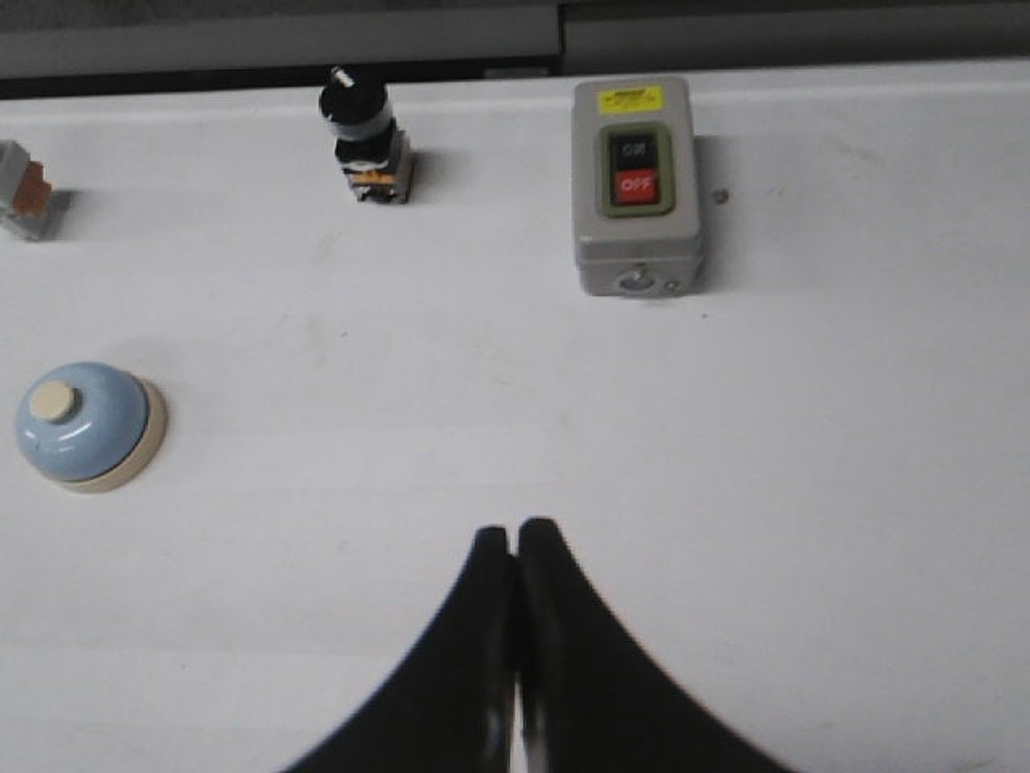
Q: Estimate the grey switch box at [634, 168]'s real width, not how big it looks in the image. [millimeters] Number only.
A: 57
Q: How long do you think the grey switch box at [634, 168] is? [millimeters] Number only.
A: 108
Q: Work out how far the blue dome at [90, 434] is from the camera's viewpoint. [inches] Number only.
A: 14.3
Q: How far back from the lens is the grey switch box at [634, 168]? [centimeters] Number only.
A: 36.8
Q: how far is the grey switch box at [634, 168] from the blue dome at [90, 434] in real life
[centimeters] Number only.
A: 27.7
